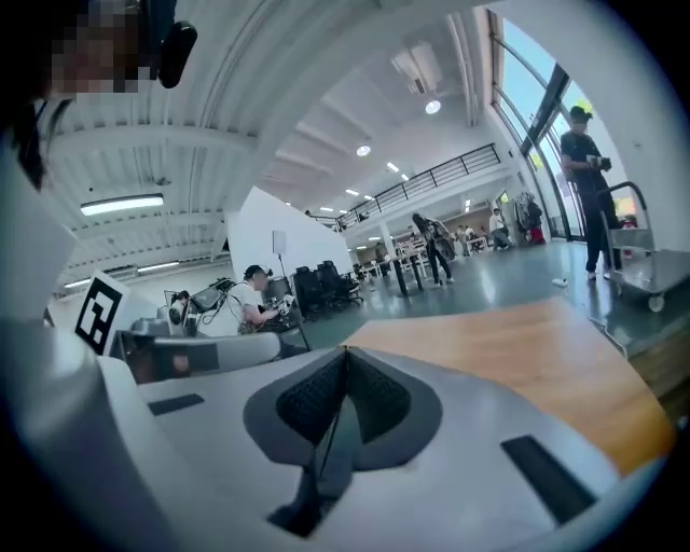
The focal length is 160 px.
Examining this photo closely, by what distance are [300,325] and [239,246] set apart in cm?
198.4

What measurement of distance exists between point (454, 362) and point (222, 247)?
5241mm

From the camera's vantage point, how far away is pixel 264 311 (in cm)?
150.6

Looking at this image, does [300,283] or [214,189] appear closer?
[214,189]

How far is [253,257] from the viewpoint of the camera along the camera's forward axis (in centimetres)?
280.1

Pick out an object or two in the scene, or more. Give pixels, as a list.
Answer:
- table [540, 345]

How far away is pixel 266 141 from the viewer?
4.614 ft

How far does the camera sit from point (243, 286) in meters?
1.306

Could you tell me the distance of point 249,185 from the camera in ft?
6.628

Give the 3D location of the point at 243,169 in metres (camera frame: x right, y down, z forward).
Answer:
(-1.416, -1.340, 1.757)

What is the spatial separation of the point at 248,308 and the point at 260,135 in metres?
1.895

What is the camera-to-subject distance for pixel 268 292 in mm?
2838

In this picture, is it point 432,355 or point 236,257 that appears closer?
point 432,355

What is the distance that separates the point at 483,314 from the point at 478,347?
25.5 cm

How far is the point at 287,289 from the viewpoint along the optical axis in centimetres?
308.8

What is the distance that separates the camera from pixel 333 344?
1.970m

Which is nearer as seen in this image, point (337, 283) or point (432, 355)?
point (432, 355)

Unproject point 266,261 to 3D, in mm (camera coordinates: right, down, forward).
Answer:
(-1630, -158, 3043)
